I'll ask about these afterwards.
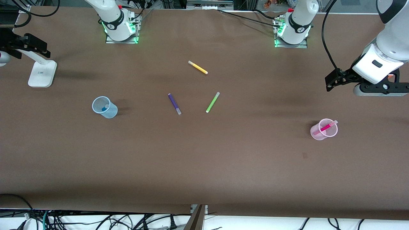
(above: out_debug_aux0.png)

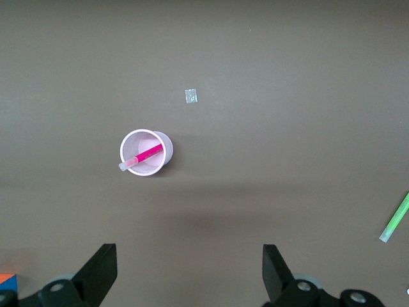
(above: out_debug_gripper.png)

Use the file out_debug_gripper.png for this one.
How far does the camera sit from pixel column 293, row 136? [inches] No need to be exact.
approx. 22 in
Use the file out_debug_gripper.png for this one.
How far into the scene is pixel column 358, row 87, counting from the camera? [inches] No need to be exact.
approx. 21 in
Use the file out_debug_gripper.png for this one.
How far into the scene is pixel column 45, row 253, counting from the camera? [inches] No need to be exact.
approx. 24 in
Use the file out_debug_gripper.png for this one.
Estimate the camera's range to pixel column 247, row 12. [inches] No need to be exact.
approx. 20 in
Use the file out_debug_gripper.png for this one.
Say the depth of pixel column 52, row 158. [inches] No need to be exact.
approx. 23 in
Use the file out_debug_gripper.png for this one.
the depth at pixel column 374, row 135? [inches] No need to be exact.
approx. 21 in
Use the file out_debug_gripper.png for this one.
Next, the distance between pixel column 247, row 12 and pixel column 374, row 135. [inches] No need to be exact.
approx. 15 in
